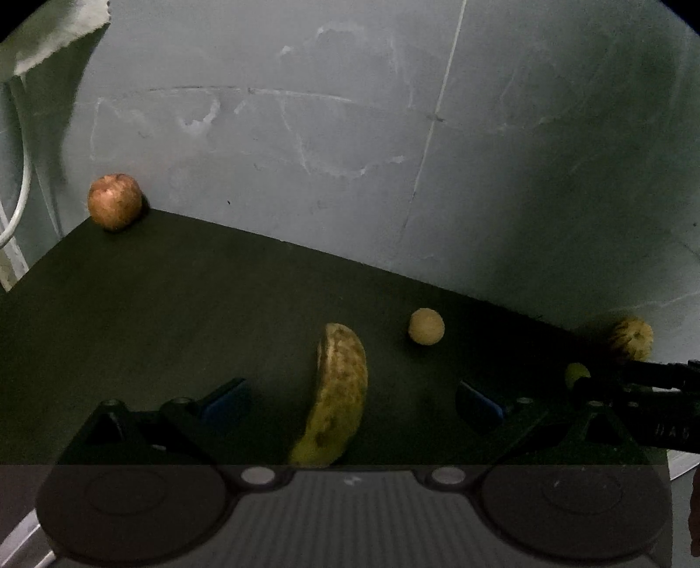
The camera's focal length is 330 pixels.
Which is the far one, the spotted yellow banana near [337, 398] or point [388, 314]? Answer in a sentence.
Measured from the camera, the farther of the spotted yellow banana near [337, 398] and point [388, 314] is point [388, 314].
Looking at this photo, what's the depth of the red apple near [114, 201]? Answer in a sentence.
The distance between the camera and the red apple near [114, 201] comes out to 24.9 centimeters.
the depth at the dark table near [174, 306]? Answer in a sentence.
The camera sees the dark table near [174, 306] at a depth of 22.9 centimeters.
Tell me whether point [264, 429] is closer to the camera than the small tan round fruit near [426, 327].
Yes.
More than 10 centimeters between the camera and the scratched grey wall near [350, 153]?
Yes.
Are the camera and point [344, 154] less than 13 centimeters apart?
No.
